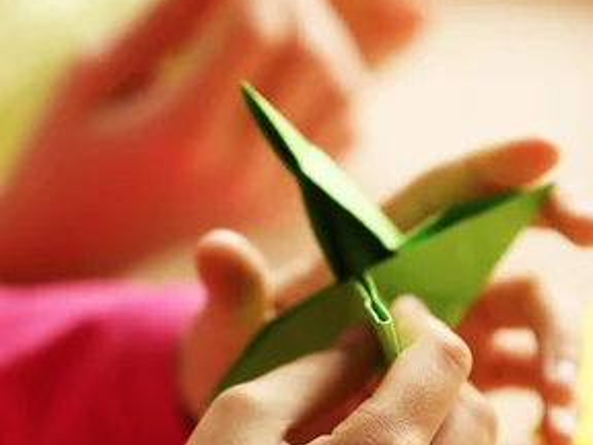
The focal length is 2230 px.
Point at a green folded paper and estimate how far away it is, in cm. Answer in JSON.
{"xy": [375, 254], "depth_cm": 55.5}
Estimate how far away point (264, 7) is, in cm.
70.3
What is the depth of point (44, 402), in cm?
63.0
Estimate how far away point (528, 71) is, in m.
0.775
